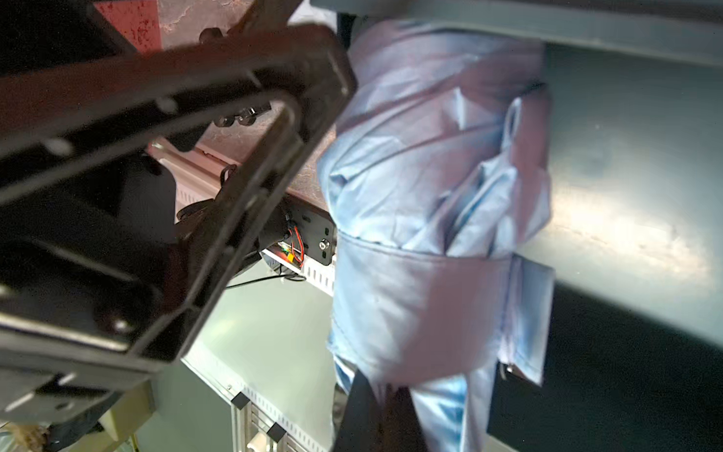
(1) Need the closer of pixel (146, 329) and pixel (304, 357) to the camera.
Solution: pixel (146, 329)
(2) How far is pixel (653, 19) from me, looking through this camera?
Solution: 6.0 cm
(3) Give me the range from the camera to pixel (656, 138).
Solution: 12.0 cm
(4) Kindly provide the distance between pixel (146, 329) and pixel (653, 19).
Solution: 12.2 cm
